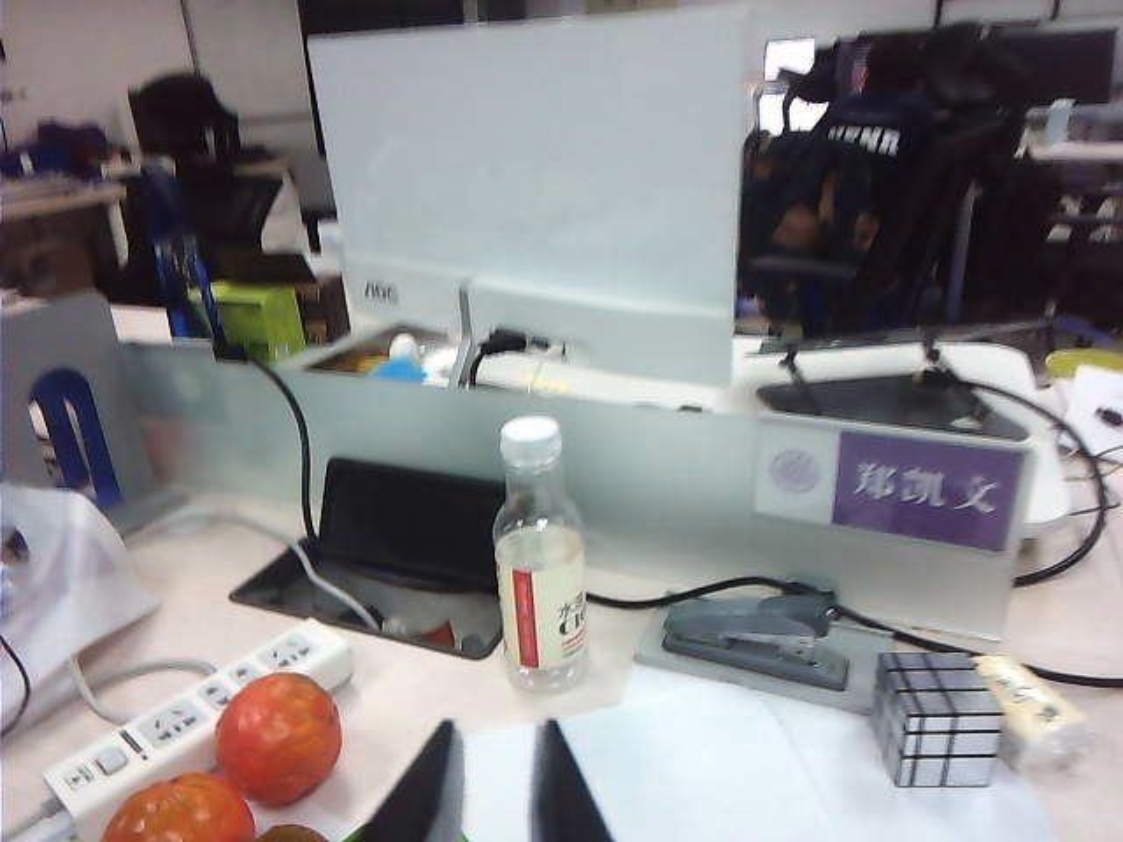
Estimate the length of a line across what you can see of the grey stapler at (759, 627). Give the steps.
Actual size ≈ 5.5 cm
Edge pixels: (751, 670), (766, 599)
Size in the image = √((766 - 751)² + (670 - 599)²) = 73 px
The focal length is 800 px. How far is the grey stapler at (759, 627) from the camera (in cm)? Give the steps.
Distance from the camera = focal length × actual size / size in the image = 800 × 5.5 / 73 = 60.3 cm
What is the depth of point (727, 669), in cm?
59.5
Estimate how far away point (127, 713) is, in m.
0.59
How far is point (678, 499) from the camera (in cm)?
67.0
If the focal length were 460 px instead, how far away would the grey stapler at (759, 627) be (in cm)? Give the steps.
Distance from the camera = focal length × actual size / size in the image = 460 × 5.5 / 73 = 34.7 cm
